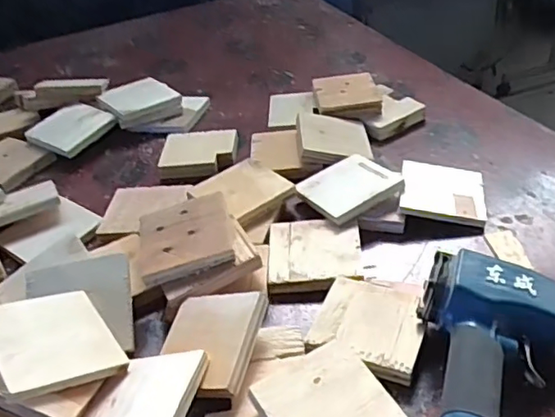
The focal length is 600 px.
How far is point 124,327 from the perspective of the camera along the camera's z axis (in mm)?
524

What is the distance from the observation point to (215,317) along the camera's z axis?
496 mm

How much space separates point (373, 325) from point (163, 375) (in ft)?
0.568

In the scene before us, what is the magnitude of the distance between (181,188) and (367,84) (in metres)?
0.295

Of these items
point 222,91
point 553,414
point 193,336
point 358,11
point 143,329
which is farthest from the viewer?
point 358,11

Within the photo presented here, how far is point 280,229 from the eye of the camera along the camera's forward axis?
2.008 ft

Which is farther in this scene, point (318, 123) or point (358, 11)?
point (358, 11)

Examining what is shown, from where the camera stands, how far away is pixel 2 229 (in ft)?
2.175

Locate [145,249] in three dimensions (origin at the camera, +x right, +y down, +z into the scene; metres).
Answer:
(-0.123, 0.039, 0.562)

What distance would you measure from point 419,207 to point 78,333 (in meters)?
0.347

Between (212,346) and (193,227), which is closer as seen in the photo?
(212,346)

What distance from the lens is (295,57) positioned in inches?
38.80

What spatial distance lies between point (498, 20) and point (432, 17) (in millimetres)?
245

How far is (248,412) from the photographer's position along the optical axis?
1.456 feet

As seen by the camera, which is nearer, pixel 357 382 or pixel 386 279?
pixel 357 382

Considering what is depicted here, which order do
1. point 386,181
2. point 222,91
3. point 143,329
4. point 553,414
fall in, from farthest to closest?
point 222,91, point 386,181, point 143,329, point 553,414

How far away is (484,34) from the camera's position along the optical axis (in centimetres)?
206.9

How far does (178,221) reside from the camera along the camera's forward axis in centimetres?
57.1

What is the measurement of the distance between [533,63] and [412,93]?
1499 millimetres

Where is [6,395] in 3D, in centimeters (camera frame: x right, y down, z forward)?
(-18.9, 13.0, 42.5)

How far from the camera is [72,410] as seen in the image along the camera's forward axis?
1.455ft

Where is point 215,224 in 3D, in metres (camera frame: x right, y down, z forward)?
(-0.058, 0.015, 0.560)

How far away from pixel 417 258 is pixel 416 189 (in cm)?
8.3
